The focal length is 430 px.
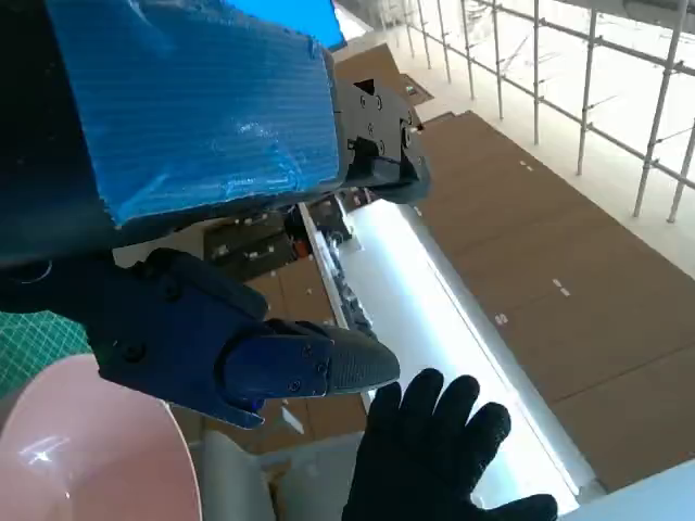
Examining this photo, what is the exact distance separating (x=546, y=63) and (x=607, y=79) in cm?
56.0

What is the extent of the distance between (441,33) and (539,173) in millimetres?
2278

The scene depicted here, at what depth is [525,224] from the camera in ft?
7.74

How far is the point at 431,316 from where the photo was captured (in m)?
2.48

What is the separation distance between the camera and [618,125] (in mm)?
2700

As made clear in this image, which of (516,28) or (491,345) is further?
(516,28)

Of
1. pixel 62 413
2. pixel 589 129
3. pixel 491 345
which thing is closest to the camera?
pixel 62 413

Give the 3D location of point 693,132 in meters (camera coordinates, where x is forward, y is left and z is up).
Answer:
(2.288, -1.882, 0.707)

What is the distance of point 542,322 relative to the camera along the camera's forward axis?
1.92 meters

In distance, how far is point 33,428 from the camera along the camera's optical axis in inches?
11.28

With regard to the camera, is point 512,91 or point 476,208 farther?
point 512,91

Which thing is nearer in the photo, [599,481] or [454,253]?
[599,481]

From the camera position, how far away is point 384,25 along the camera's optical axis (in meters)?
4.75

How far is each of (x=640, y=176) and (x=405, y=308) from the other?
1.71 m

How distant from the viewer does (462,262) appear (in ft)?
7.59

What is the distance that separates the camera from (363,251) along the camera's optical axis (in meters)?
3.07

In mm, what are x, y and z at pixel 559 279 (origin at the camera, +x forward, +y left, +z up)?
(2036, -1026, -79)

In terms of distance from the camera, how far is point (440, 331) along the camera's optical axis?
239.4 cm

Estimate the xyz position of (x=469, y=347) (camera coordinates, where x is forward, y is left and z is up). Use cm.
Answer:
(225.9, -65.5, -45.0)

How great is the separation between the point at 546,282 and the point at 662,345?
52.8 cm

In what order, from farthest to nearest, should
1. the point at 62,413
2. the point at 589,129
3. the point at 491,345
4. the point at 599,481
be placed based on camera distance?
the point at 589,129, the point at 491,345, the point at 599,481, the point at 62,413

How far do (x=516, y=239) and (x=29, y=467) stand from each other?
2331 millimetres

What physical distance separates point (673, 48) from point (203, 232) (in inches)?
124.75
